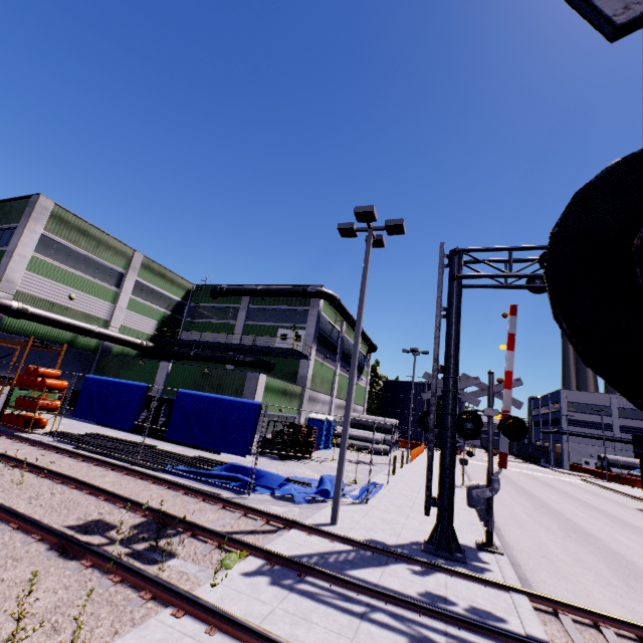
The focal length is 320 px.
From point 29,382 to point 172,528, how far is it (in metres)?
15.2

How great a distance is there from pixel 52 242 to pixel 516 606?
32.2 metres

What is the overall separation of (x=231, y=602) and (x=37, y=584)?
111 inches

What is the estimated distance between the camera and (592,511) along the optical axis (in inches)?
783

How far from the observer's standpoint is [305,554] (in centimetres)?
708

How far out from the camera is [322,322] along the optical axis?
32656mm

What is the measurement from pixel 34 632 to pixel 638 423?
8497 centimetres

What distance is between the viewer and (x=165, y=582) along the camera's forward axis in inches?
193

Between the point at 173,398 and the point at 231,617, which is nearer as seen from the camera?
the point at 231,617

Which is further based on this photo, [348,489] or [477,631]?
[348,489]

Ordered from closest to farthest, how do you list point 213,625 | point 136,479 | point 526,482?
point 213,625, point 136,479, point 526,482

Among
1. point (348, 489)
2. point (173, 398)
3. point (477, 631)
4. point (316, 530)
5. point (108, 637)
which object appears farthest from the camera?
point (173, 398)

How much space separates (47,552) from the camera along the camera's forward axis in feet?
18.2

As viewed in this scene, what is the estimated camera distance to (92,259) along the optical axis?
88.7ft

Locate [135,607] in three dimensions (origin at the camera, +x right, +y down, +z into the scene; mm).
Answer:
(-2645, 4056, 4562)

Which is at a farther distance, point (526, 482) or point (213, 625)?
point (526, 482)

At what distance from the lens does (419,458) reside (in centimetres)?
3391

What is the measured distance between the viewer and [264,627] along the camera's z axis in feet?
14.9

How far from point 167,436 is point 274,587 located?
894 centimetres

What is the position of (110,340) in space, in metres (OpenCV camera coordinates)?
(-17.90, 1.57, 27.22)

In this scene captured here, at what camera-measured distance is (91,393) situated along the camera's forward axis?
14.9m

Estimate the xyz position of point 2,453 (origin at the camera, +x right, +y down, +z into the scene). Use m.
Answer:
(-10.15, 4.20, 10.23)

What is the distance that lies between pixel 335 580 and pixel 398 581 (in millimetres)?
1441
